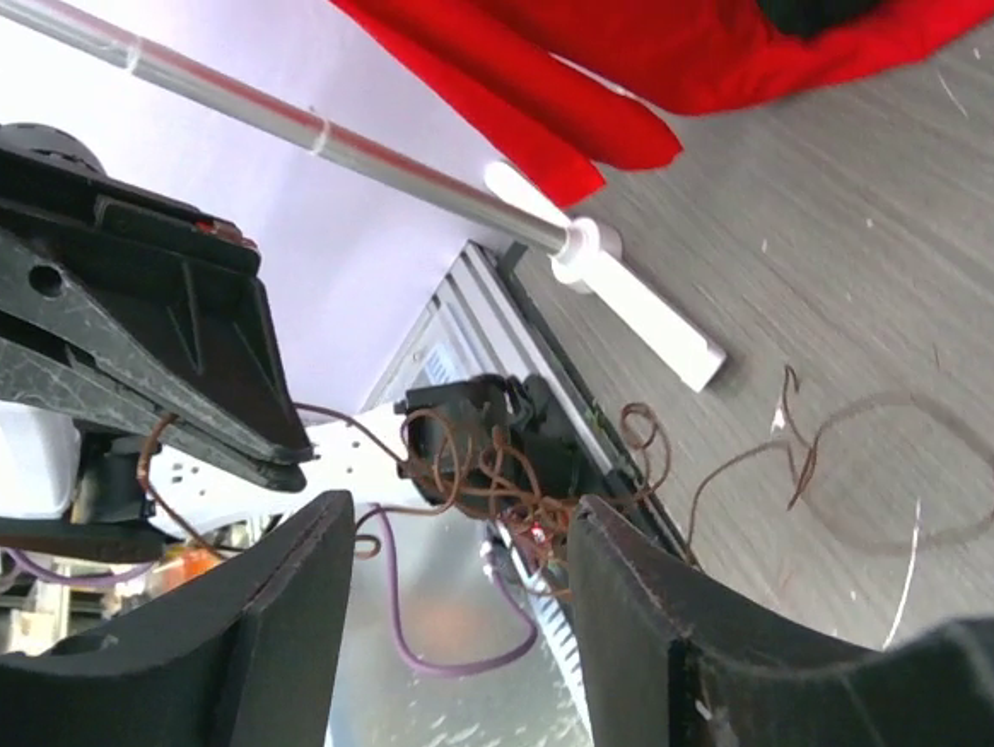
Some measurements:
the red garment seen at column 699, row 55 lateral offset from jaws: right by 0.150 m
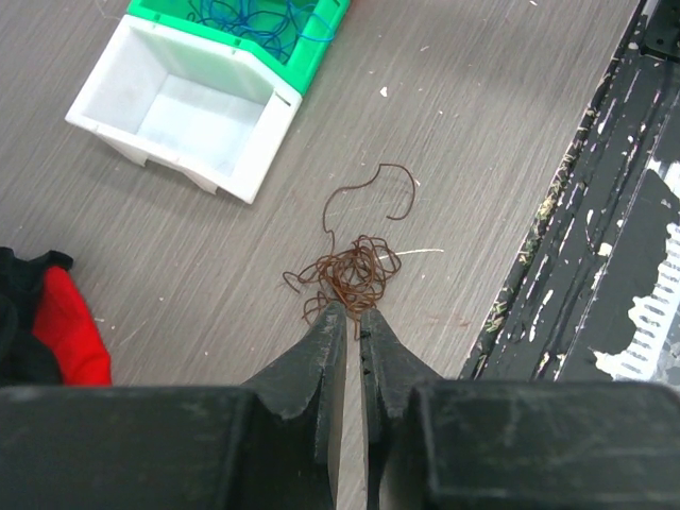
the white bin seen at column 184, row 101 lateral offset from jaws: left by 0.187 m
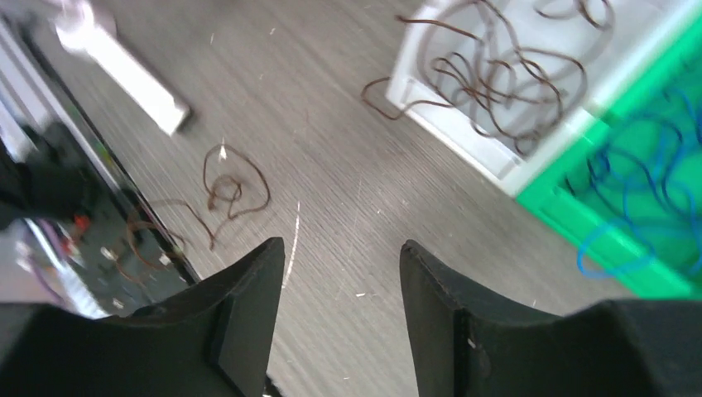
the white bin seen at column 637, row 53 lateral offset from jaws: right by 0.158 m
